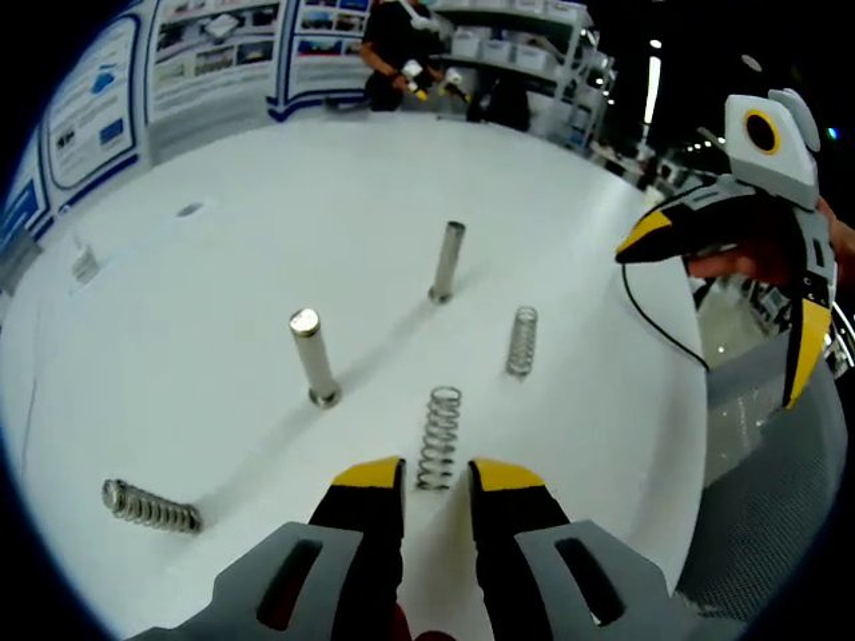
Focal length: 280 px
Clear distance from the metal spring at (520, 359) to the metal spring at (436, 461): 1.4 inches
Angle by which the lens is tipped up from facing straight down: 43 degrees
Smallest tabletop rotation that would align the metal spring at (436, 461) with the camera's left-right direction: 81 degrees
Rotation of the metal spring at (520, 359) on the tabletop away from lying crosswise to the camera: 71 degrees
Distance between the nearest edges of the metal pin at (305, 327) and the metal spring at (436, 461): 1.8 inches
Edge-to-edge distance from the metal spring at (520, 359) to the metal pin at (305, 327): 3.8 inches
